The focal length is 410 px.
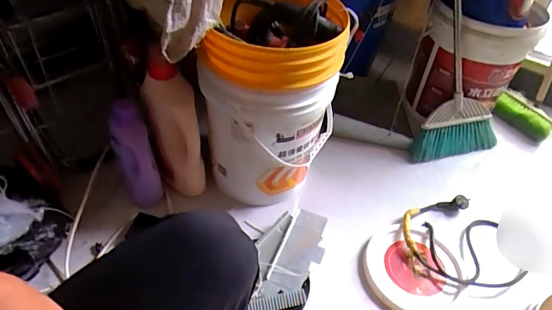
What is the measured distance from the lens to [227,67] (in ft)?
2.428

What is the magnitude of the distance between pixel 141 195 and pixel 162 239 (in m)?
0.605

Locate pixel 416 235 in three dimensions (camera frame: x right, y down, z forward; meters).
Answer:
(0.337, 0.193, 0.990)

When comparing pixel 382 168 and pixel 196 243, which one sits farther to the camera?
pixel 382 168

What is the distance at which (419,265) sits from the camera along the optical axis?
94.2 centimetres

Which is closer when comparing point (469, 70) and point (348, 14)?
point (348, 14)

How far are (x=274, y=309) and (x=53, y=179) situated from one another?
55.0cm

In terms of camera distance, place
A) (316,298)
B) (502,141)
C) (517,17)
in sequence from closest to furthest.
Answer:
1. (316,298)
2. (517,17)
3. (502,141)

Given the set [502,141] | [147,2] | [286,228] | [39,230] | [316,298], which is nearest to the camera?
[147,2]

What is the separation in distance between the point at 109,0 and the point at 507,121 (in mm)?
1312

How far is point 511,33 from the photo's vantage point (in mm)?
1084

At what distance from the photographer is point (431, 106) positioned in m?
1.262

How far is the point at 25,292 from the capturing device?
0.336 metres

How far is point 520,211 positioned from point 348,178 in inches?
33.46

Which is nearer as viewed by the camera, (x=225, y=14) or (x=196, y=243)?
(x=196, y=243)

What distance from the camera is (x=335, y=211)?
3.777ft

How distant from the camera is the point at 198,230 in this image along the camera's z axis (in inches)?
16.37

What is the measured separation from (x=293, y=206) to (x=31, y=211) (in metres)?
0.562

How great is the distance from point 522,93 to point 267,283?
118.4cm

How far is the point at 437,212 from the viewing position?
1.080 meters

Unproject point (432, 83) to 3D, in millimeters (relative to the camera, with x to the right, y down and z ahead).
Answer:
(467, -212, 1223)

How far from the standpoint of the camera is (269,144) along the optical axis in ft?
2.899

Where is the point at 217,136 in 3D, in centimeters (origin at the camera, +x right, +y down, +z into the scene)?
(-12.9, -4.0, 90.7)
